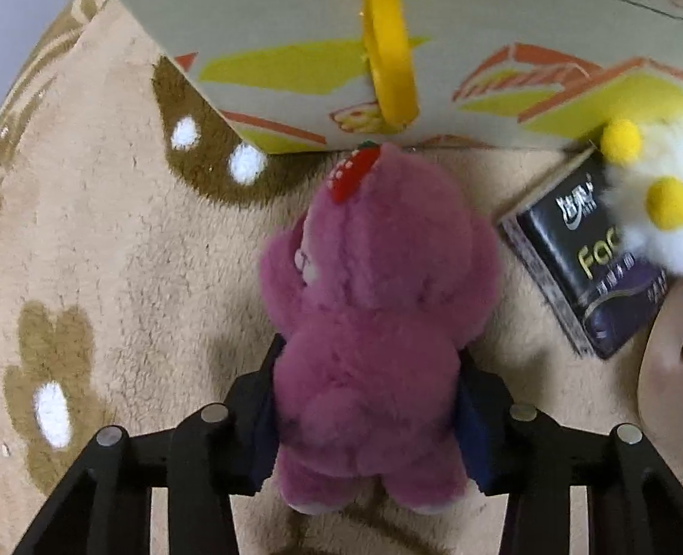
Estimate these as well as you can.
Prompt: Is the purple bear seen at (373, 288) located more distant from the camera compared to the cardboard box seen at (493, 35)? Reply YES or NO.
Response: YES.

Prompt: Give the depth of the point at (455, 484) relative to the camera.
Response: Around 91 millimetres.

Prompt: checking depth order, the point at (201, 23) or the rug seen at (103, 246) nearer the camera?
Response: The point at (201, 23).

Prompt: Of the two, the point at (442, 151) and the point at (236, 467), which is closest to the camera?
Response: The point at (236, 467).

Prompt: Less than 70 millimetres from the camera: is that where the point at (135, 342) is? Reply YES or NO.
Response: NO.

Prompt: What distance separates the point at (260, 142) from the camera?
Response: Around 126 millimetres.

